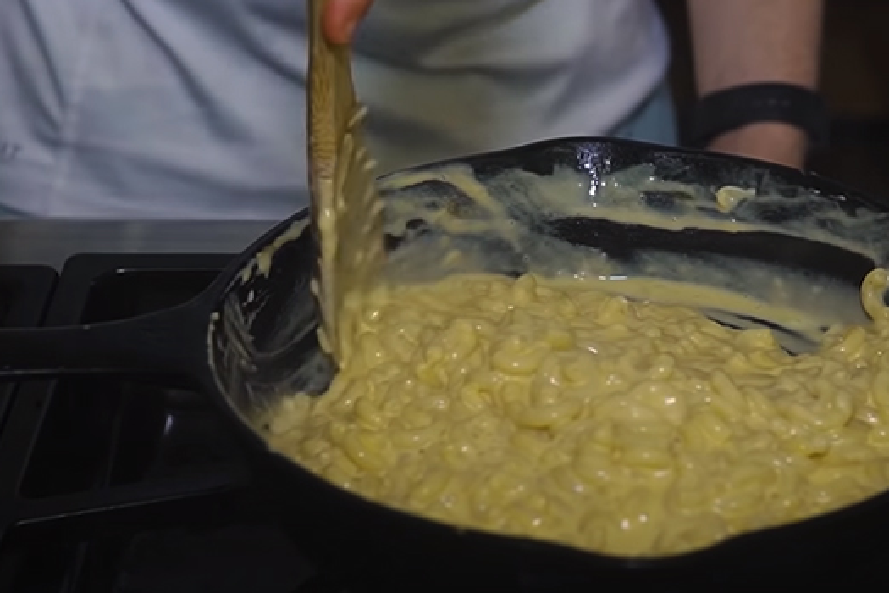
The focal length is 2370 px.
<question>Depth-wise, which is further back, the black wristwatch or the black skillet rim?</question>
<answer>The black wristwatch sits farther back.</answer>
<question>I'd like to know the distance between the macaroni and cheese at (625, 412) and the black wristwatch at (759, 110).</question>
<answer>Just about 34.0 centimeters.</answer>
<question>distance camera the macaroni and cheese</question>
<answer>Maybe 86.9 centimeters.</answer>
